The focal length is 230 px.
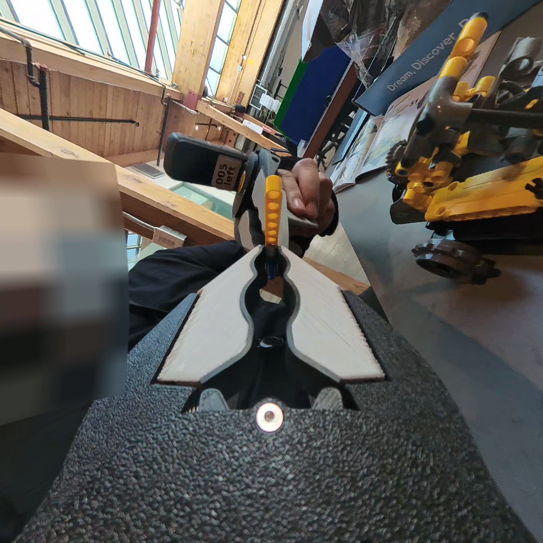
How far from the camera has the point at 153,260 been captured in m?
0.427

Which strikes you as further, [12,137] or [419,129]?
[12,137]

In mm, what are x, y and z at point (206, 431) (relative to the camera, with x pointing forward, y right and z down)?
(49, -14, 35)

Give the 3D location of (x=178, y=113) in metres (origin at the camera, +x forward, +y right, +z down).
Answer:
(4.572, -1.870, -3.176)

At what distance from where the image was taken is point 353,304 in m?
0.090

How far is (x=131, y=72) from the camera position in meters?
3.410

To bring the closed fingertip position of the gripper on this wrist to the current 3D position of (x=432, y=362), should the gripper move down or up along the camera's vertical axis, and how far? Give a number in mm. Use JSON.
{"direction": "down", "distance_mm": 72}

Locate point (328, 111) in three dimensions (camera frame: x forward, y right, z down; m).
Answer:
(0.625, 0.157, -0.441)

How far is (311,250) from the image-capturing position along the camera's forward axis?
108.44 inches

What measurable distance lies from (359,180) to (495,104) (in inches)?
12.42

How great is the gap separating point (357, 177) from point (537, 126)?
355mm

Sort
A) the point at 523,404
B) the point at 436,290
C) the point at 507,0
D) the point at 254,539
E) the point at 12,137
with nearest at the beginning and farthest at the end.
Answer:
the point at 254,539, the point at 523,404, the point at 436,290, the point at 507,0, the point at 12,137

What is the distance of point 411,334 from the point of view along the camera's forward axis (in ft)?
0.557

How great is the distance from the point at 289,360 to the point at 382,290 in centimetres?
17.6

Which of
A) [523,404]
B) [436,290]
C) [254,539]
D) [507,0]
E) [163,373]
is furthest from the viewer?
[507,0]

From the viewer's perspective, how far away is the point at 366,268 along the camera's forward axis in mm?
264

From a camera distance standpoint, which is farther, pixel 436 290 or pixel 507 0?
pixel 507 0

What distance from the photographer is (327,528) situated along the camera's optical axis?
37mm

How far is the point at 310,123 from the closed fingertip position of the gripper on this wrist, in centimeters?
74.7

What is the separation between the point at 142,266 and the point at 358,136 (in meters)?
0.510

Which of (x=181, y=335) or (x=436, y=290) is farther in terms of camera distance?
(x=436, y=290)

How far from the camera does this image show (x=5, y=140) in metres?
0.824

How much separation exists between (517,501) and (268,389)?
0.681 feet

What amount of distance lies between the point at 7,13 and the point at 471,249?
186.95 inches

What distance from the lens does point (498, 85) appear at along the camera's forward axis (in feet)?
0.294

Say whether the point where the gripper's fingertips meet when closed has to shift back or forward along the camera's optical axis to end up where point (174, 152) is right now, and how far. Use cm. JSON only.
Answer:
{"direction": "forward", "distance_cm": 7.2}

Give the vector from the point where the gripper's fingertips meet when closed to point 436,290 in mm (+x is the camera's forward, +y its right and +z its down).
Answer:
(13, 121, 28)
